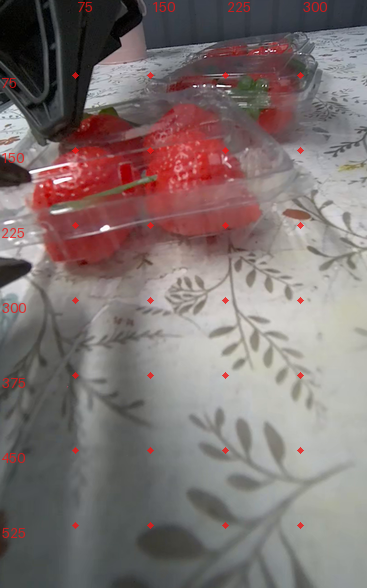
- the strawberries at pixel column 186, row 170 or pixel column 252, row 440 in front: Pixel column 252, row 440.
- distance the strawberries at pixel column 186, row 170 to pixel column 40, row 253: 6.7 cm.
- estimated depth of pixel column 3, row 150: 21.5 cm.
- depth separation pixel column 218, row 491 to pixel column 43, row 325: 3.1 cm.
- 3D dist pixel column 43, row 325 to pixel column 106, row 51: 16.2 cm.
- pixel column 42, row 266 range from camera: 12.1 cm.
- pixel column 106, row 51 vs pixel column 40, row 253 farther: Pixel column 106, row 51.
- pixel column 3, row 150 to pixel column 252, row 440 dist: 24.3 cm.
